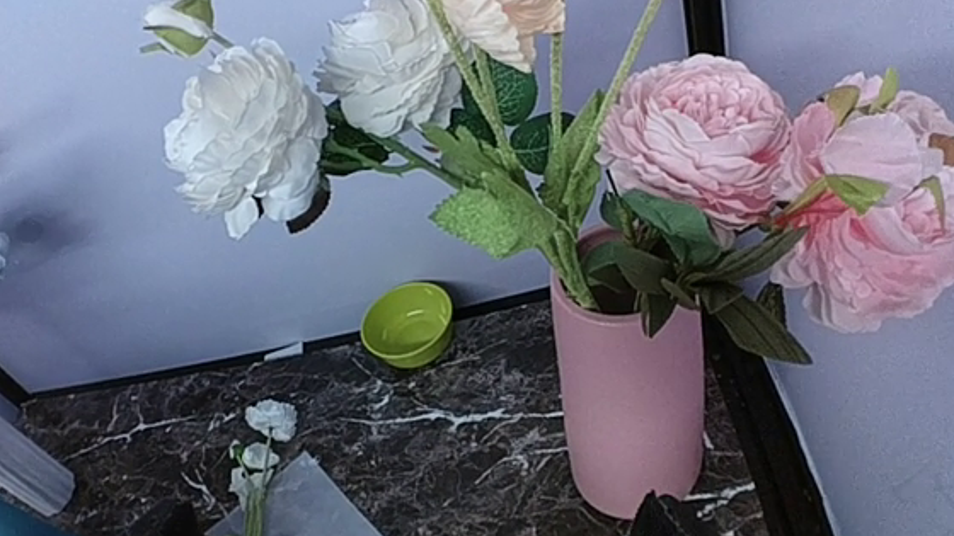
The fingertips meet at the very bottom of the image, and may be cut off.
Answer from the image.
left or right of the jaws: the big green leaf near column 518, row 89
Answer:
Right.
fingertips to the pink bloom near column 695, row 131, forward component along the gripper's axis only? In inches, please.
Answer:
About 4 inches.
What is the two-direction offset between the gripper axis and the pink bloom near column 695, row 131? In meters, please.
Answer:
Right by 0.09 meters, up by 0.05 meters.
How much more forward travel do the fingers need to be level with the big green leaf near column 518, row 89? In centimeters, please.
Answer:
About 20 centimeters.
